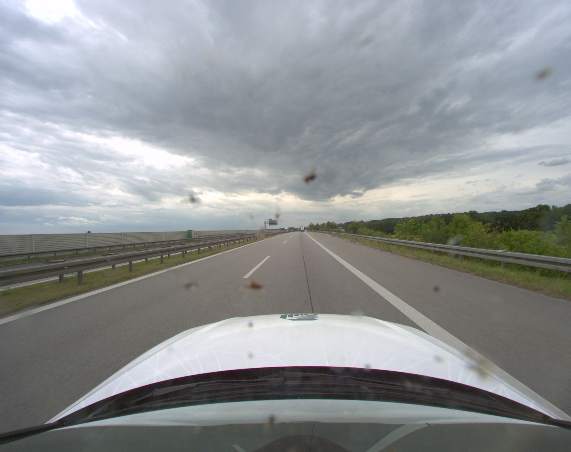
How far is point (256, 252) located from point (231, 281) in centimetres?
841

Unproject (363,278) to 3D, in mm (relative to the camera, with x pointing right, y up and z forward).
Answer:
(2384, -1558, 6830)

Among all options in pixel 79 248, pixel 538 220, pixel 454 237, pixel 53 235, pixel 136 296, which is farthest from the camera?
pixel 538 220

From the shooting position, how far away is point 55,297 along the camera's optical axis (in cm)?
576

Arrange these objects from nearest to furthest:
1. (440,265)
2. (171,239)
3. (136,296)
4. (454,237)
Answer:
(136,296) < (440,265) < (454,237) < (171,239)

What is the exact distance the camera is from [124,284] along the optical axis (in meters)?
7.00

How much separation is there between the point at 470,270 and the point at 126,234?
37.1 meters

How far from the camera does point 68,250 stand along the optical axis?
2290 centimetres

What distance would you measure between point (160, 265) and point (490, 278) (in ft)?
40.5

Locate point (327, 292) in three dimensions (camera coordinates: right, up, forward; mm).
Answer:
(999, -1555, 5379)

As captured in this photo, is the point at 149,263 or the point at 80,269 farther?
the point at 149,263

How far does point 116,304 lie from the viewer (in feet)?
16.8

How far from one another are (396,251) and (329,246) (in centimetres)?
636

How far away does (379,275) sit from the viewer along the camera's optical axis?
23.2ft

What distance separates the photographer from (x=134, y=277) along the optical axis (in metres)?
8.21

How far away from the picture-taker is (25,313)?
4686 mm

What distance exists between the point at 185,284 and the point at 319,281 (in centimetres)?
385

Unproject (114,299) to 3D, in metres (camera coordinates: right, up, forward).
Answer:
(-3.97, -1.70, 5.55)

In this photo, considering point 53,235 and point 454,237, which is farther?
point 53,235

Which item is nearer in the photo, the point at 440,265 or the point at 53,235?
the point at 440,265

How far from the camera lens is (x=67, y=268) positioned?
20.9 ft

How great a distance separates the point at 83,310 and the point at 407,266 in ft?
31.4

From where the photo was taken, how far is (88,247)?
2636 cm
